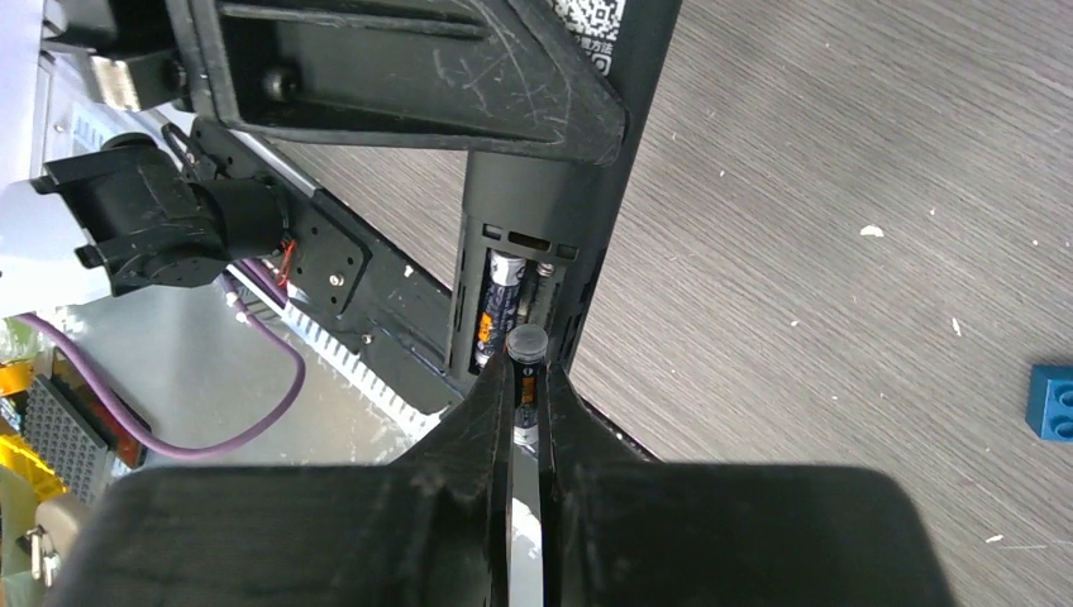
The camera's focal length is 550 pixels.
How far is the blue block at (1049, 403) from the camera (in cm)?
26.4
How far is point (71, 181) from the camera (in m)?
0.309
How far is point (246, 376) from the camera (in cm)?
52.2
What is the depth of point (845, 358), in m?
0.308
